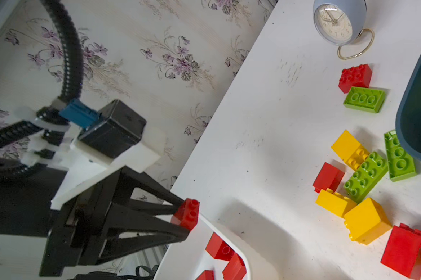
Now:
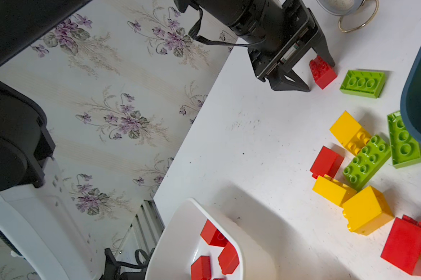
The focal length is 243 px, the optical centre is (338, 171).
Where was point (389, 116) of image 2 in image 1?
[386, 134]
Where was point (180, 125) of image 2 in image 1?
[185, 144]
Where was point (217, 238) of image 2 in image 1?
[222, 252]
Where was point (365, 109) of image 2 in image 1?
[363, 128]
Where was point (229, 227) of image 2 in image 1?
[235, 240]
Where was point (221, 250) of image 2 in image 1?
[225, 264]
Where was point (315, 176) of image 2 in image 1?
[317, 190]
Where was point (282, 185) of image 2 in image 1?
[285, 200]
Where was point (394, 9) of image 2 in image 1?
[388, 39]
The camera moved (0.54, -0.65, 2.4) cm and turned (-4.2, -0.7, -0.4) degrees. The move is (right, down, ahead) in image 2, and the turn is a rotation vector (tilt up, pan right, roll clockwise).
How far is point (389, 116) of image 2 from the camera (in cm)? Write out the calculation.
In image 1: (386, 134)
Lens distortion: small
Corrected for the turn = (386, 134) rotated by (4.2, 0.7, 0.4) degrees = (390, 116)
Parallax in x = 390 - 389 = 1 px, too small to triangulate
Depth by eye ≈ 29.0 cm
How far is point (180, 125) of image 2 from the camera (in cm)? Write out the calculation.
In image 1: (185, 144)
Lens distortion: small
Corrected for the turn = (185, 144) rotated by (4.2, 0.7, 0.4) degrees = (188, 125)
Parallax in x = 188 - 180 = 8 px, too small to triangulate
Depth by eye ≈ 70.1 cm
